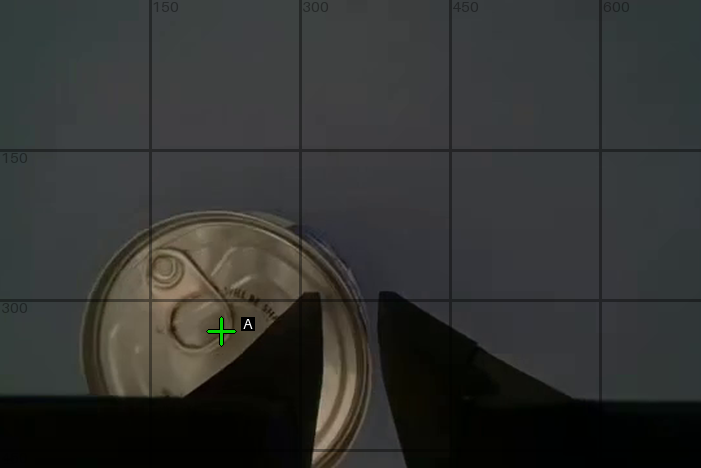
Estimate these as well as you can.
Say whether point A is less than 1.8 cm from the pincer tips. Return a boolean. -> False
